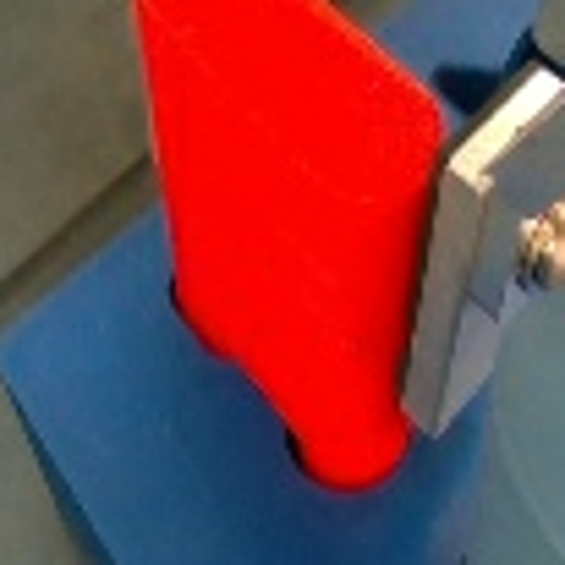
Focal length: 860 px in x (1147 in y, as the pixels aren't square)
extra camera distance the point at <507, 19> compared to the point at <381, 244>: 9.2 cm
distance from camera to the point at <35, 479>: 21.3 cm
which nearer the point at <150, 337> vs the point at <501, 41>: the point at <150, 337>
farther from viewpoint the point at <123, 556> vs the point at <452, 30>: the point at <452, 30>
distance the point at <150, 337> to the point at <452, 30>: 9.0 cm
